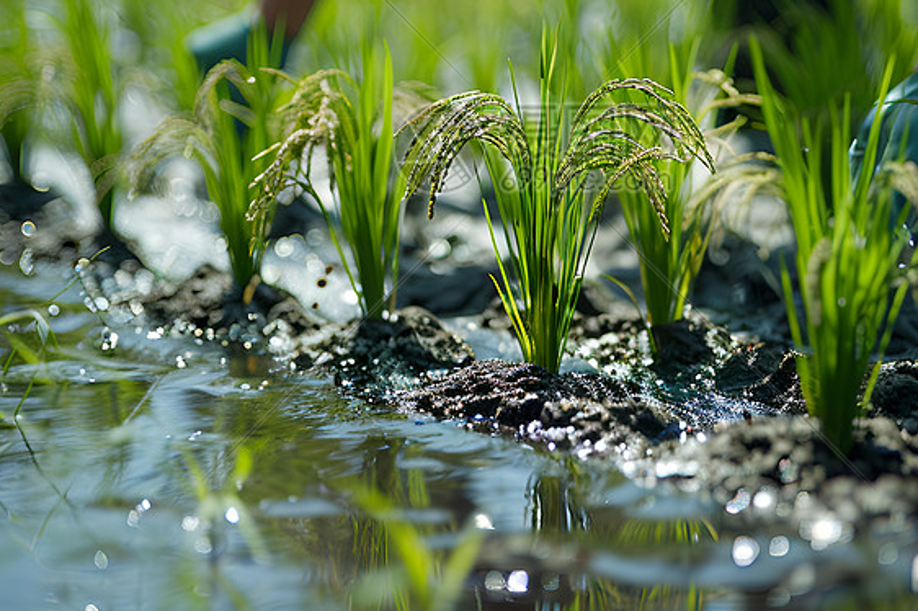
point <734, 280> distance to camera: 175 centimeters
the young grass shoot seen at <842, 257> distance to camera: 127 centimeters
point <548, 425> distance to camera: 138 centimeters
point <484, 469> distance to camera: 132 centimeters
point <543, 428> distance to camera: 138 centimeters
